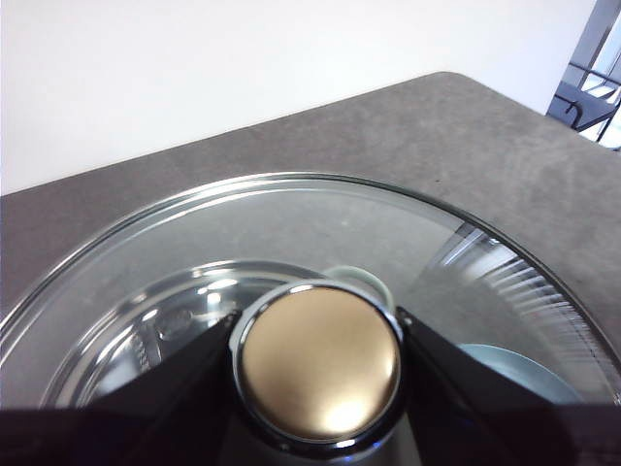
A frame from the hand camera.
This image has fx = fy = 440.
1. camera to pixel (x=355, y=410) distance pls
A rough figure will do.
94 millimetres
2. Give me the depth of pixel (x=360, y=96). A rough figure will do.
900 millimetres
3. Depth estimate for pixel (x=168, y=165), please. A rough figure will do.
684 millimetres
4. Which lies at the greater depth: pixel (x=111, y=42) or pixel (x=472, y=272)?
pixel (x=111, y=42)
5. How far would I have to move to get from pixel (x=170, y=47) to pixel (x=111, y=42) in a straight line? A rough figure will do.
79 millimetres
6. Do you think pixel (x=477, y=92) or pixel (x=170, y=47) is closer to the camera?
pixel (x=170, y=47)
